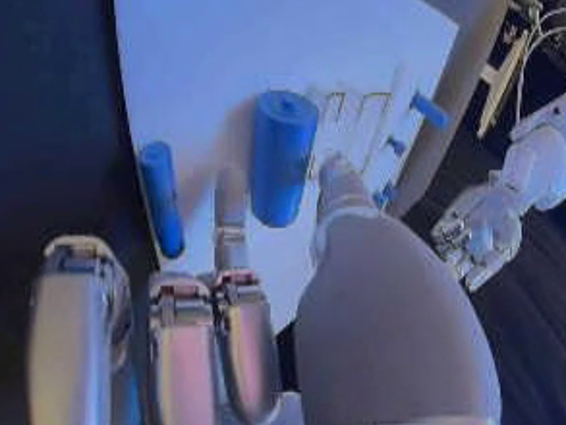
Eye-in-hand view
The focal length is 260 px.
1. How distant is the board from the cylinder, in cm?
5.0 centimetres
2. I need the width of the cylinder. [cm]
3.2 centimetres
